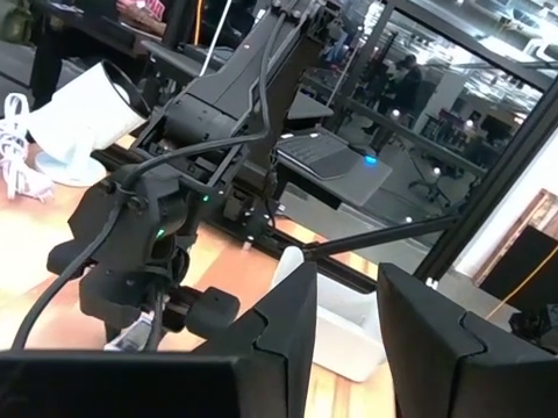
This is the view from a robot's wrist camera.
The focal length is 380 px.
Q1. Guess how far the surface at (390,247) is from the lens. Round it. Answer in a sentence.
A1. In camera coordinates, the surface at (390,247) has a depth of 3.1 meters.

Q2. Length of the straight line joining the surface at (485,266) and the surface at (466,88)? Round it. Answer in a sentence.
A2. Taking depth into account, the surface at (485,266) and the surface at (466,88) are 1.6 meters apart.

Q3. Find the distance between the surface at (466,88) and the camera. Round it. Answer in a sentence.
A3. In camera coordinates, the surface at (466,88) has a depth of 3.3 meters.

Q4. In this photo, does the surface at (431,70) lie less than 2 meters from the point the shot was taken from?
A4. No

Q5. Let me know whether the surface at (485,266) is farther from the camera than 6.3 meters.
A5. No

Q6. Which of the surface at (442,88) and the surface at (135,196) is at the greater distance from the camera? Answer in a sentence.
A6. Seen from the camera, of the surface at (442,88) and the surface at (135,196) the further one is the surface at (442,88).

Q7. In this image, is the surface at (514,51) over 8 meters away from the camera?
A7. No

